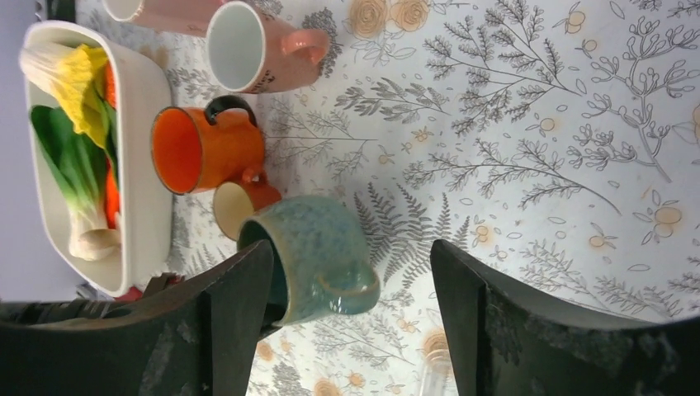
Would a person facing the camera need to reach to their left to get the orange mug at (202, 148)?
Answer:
No
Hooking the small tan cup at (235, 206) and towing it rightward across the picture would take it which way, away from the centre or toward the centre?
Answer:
Toward the centre
